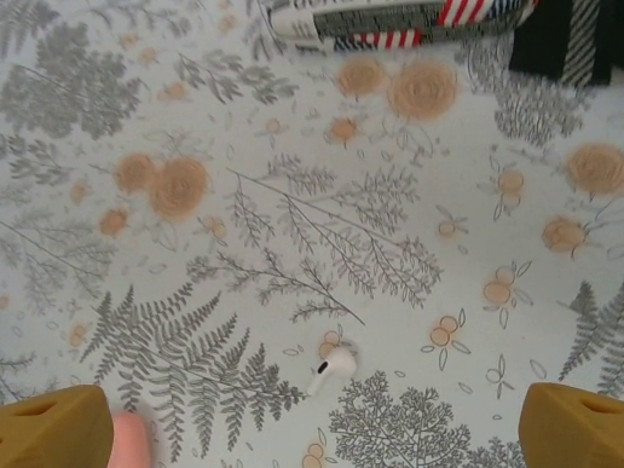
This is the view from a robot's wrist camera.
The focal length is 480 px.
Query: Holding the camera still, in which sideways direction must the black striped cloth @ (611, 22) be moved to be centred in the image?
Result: left
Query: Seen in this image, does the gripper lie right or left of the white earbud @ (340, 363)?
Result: left
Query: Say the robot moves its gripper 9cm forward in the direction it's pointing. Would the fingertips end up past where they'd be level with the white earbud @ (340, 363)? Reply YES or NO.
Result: NO
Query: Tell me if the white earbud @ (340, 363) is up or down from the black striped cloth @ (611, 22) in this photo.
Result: down
